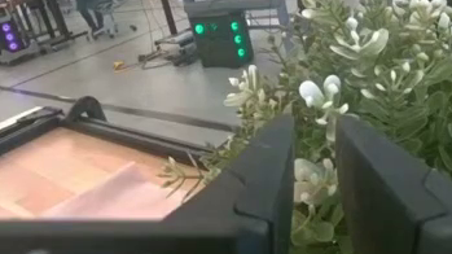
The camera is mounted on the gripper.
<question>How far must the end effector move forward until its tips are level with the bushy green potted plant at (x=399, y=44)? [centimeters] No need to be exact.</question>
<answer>3 cm.</answer>
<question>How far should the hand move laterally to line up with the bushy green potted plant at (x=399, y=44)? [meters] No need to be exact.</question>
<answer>About 0.03 m right.</answer>
